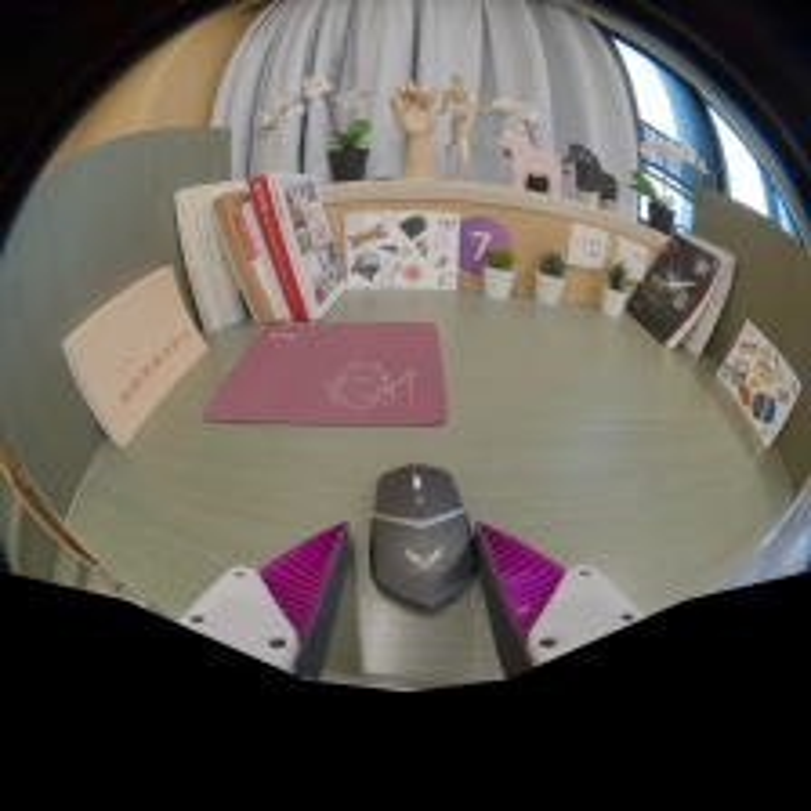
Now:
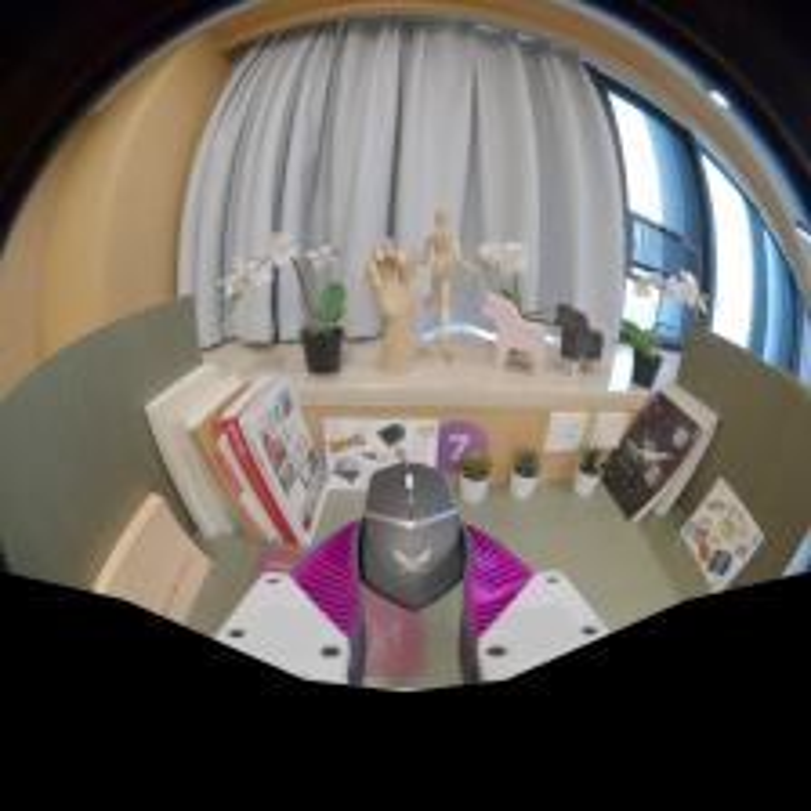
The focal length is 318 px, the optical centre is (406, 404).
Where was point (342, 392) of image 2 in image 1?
[365, 188]
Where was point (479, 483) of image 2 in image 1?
[504, 274]
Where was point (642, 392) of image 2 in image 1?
[660, 236]
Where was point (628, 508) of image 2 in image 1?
[660, 335]
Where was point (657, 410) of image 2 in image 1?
[676, 249]
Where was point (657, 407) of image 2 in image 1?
[675, 246]
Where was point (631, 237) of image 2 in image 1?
[643, 134]
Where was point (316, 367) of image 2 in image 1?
[341, 175]
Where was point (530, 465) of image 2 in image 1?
[555, 264]
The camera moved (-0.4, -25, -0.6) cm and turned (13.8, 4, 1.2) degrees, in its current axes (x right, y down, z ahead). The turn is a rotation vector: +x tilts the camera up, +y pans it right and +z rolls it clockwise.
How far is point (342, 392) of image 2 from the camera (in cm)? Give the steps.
Match in image 1: (365, 188)
Lens distortion: too large to triangulate
Estimated depth ≈ 56.0 cm
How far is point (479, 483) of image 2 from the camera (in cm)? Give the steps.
Match in image 1: (504, 274)
Lens distortion: too large to triangulate
Estimated depth ≈ 56.6 cm
